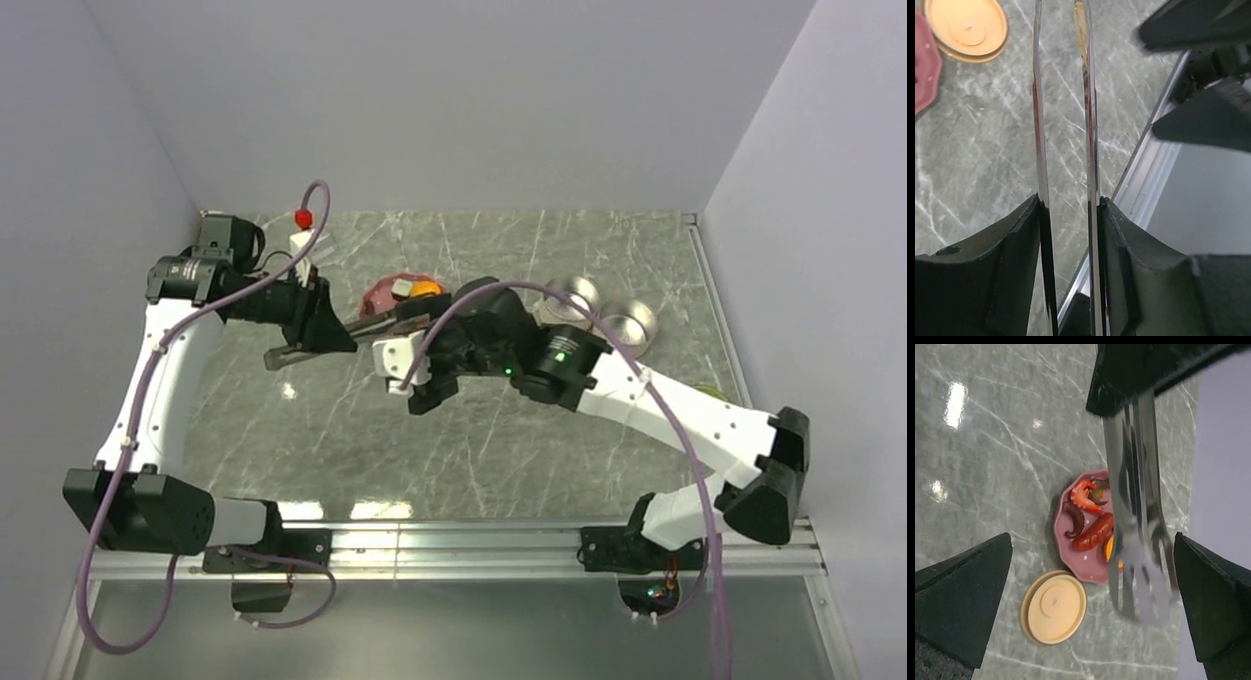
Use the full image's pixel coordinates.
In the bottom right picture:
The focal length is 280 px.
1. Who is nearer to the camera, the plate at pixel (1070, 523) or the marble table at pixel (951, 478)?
the marble table
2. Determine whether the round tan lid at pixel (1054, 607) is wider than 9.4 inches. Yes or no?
no
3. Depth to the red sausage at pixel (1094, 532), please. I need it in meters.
roughly 0.464 meters
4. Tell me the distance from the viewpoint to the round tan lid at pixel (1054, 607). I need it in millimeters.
roughly 436 millimeters
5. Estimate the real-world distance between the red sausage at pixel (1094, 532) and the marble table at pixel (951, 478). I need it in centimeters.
roughly 22.2 centimeters
